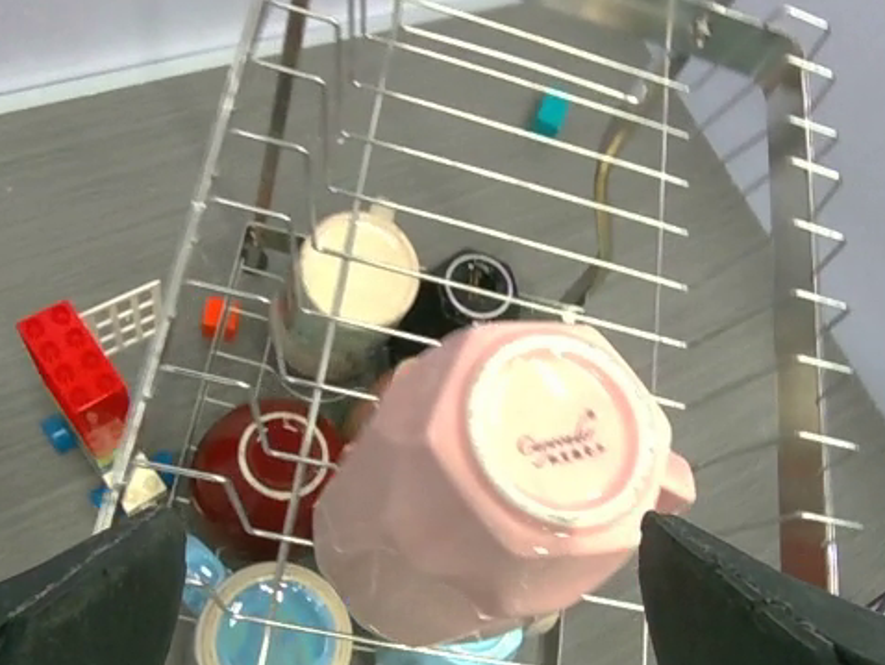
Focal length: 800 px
With respect to the fingers, the pink cup seen at [508, 464] is located on the right.
The camera's distance to the pink cup seen at [508, 464] comes out to 18.0cm.
